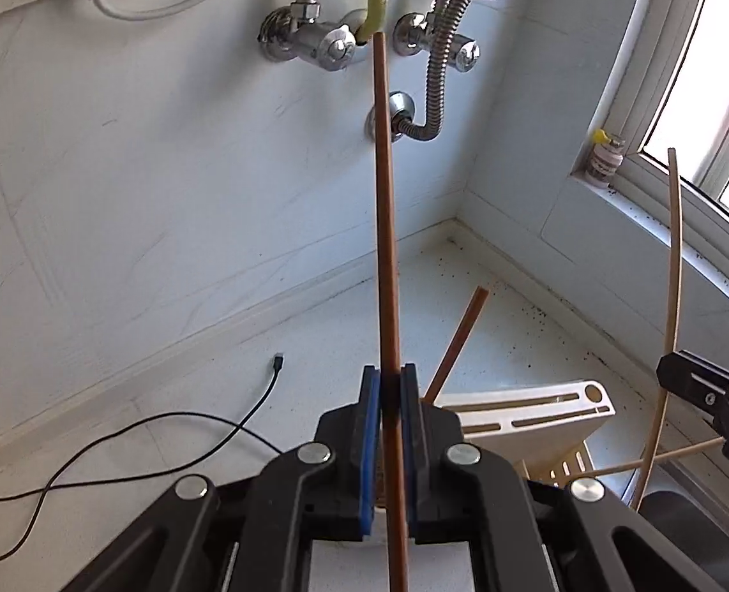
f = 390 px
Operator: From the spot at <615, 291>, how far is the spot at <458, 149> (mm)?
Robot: 311 millimetres.
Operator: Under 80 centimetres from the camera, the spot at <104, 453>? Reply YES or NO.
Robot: YES.
